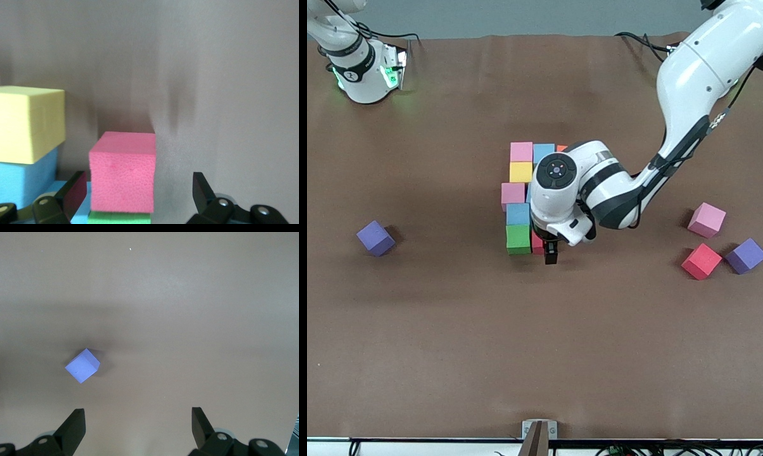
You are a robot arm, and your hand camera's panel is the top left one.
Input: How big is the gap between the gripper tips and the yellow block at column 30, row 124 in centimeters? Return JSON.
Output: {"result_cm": 10.6}
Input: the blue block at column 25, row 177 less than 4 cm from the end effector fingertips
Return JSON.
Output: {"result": false}
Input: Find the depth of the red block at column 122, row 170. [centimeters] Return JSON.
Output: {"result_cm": 14.4}
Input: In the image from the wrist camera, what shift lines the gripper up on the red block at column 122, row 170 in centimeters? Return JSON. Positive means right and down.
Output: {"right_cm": -1.2, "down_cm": -1.9}
